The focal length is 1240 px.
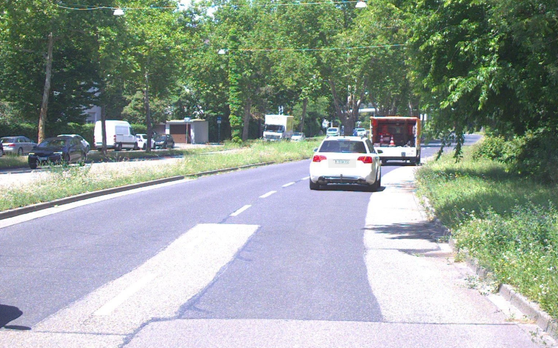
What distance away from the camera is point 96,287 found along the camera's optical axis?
37.4ft

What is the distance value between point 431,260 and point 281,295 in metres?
3.78

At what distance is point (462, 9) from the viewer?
30.1 m

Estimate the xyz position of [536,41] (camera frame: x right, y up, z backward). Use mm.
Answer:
(5778, 2969, -27793)

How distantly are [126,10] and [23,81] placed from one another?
23.2 feet

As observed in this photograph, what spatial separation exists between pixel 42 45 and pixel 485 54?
42.8 m

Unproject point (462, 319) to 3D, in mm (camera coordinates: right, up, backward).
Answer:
(1450, -1141, -9826)

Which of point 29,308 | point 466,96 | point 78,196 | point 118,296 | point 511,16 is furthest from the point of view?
point 466,96

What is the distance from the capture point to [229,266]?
44.9 ft

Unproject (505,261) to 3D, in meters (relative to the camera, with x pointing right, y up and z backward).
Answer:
(2.28, -0.87, -12.48)

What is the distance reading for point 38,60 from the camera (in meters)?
69.9

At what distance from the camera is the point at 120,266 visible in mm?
13216

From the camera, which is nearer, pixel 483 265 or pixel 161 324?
pixel 161 324

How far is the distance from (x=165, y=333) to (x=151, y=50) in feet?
223

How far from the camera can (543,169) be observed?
104ft

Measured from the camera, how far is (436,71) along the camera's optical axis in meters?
30.3

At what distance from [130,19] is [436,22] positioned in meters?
42.0

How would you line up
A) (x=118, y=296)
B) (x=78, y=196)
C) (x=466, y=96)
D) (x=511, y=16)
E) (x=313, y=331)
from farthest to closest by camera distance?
(x=466, y=96) → (x=511, y=16) → (x=78, y=196) → (x=118, y=296) → (x=313, y=331)

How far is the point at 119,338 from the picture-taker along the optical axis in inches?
348

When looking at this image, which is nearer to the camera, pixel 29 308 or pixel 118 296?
pixel 29 308

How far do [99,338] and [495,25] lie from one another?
22.5 meters

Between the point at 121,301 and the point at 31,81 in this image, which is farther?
the point at 31,81

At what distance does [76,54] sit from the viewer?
72.1 metres
